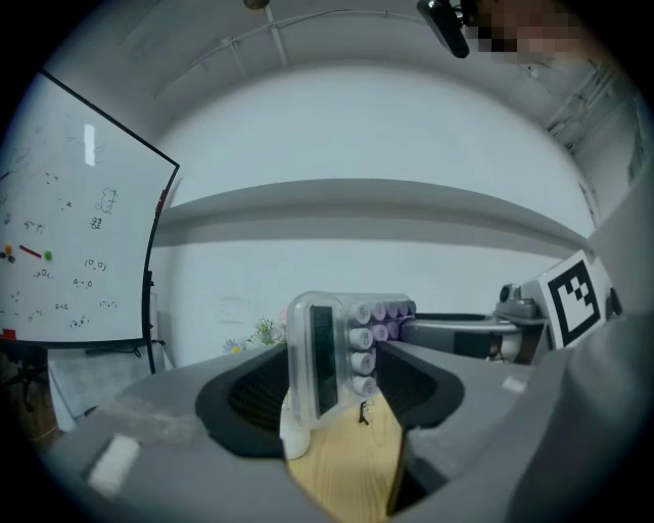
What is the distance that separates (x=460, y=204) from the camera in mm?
472

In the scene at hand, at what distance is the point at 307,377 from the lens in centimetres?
8.6

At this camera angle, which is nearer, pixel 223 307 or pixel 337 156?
pixel 337 156

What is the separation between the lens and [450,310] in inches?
18.50

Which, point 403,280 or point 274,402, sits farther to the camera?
point 403,280

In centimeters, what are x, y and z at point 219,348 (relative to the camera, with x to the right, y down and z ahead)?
(-49.6, 38.6, 55.4)

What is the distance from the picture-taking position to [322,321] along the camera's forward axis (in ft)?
0.333

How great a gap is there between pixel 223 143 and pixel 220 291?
0.730 m

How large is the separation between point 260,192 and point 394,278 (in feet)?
1.902

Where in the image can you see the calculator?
[333,352]

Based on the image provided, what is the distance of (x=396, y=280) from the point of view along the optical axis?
20.31 inches

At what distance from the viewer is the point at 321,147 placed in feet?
1.548

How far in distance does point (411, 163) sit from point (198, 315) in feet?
3.571

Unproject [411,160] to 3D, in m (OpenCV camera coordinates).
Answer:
(0.275, -0.346, 0.425)

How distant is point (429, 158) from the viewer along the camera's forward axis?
42.0cm

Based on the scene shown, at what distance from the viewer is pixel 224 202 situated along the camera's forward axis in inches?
22.01

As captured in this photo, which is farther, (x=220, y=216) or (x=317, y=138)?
(x=220, y=216)

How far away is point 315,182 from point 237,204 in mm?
371
